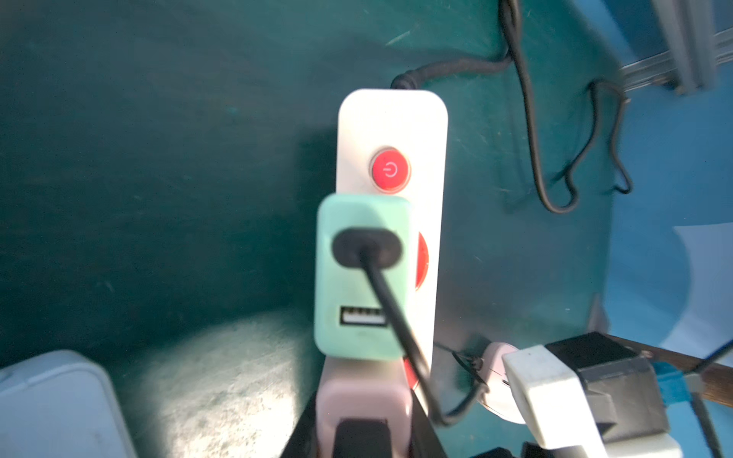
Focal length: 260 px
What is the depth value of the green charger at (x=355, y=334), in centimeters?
7.3 cm
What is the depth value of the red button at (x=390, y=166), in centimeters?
9.8 cm
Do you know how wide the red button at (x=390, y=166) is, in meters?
0.015 m
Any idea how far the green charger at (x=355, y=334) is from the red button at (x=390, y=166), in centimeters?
6.0 cm
